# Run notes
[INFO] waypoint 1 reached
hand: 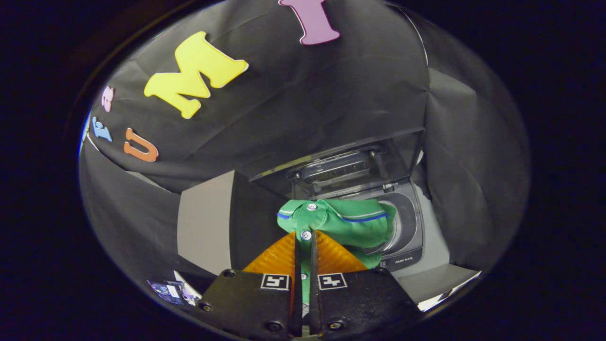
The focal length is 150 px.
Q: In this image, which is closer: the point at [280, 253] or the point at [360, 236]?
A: the point at [280, 253]
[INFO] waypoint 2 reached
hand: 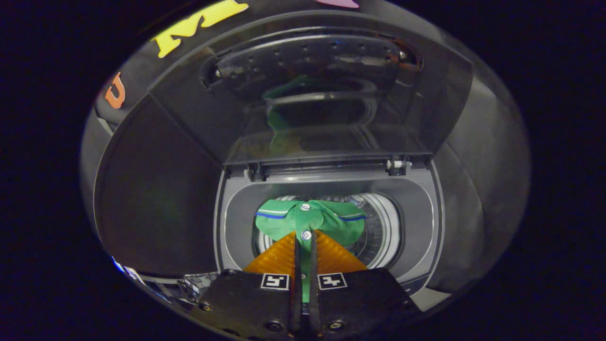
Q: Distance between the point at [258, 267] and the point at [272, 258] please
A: 0.6 in
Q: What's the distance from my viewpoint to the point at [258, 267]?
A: 2.9 in
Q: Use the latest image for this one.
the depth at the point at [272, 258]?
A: 3.4 in
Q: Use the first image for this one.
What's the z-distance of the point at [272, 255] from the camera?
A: 3.5 in
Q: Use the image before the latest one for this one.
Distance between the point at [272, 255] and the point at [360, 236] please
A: 2.9 in
